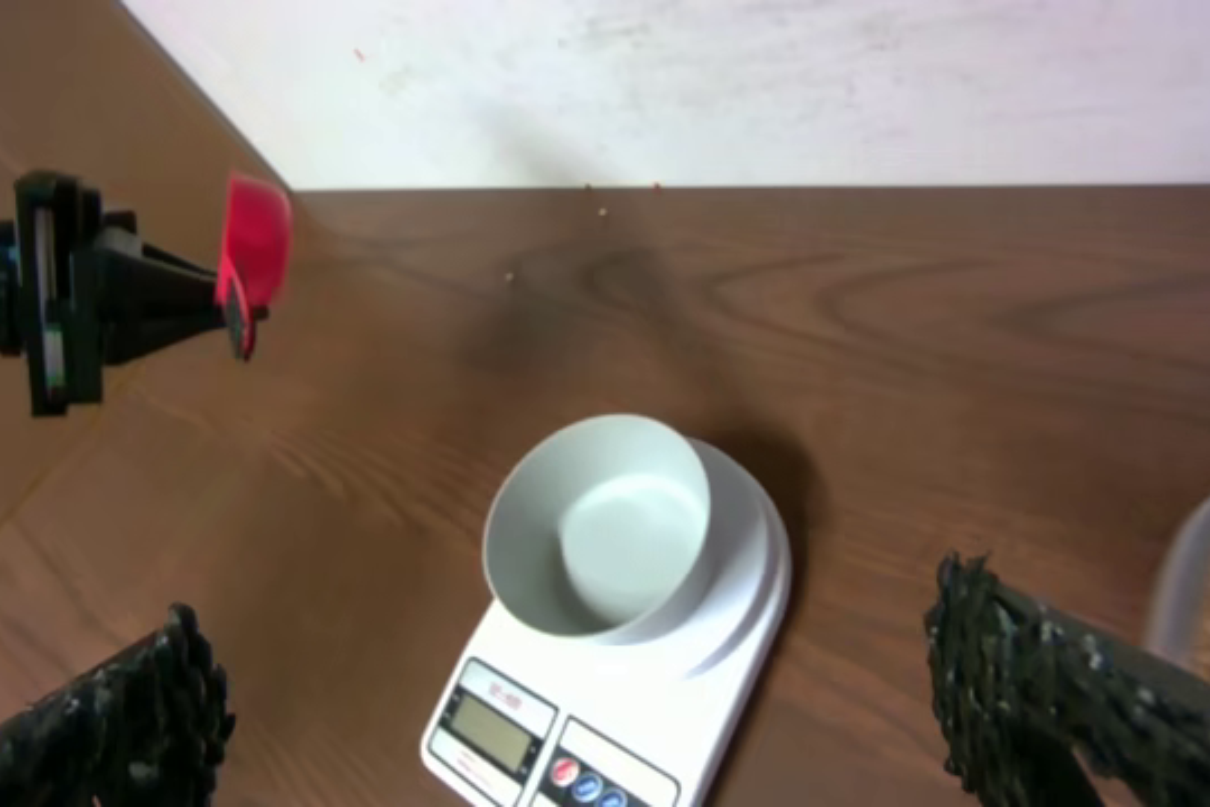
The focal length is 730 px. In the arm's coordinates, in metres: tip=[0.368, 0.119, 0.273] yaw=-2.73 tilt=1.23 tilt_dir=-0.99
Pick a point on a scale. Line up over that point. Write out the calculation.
Scale: pixel (570, 725)
Where the gripper would land: below the picture
Error right in the picture ≈ -0.112 m
Error up in the picture ≈ 0.090 m
Picture right, in the arm's axes = (cos(yaw), sin(yaw)) = (cos(-2.73), sin(-2.73)) = (-0.916, -0.400)
Picture up, in the arm's axes = (-sin(yaw), cos(yaw)) = (0.400, -0.916)
Move = error right × picture right + error up × picture up = -0.112 × (-0.916, -0.400) + 0.090 × (0.400, -0.916) = (0.139, -0.038) m
Goal = tip + move = (0.368, 0.119) + (0.139, -0.038) = (0.507, 0.081) m
Length of the move = √(0.139² + (-0.038)²) = 0.144 m
Lined up before moving (within 0.02 m)? 0.144 ≥ 0.02, so no
